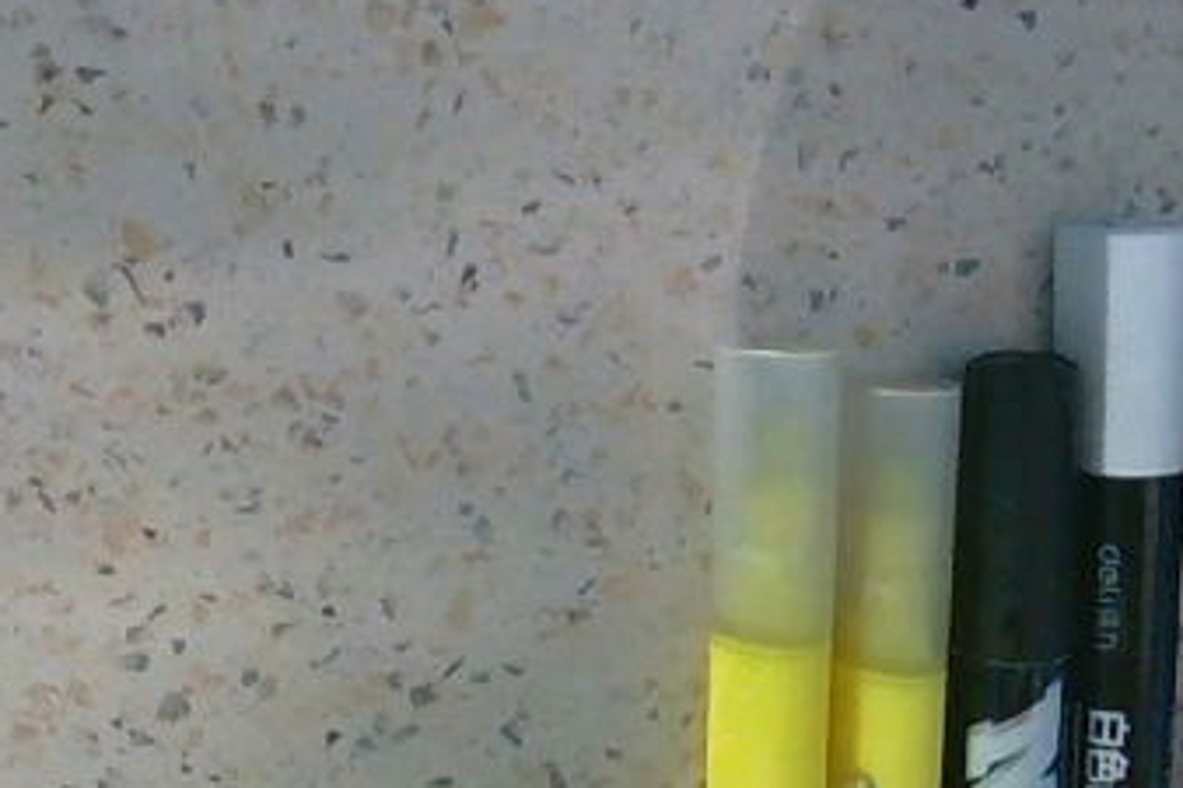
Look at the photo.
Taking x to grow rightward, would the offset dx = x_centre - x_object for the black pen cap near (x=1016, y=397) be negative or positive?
negative
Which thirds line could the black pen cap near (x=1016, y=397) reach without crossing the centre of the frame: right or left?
right
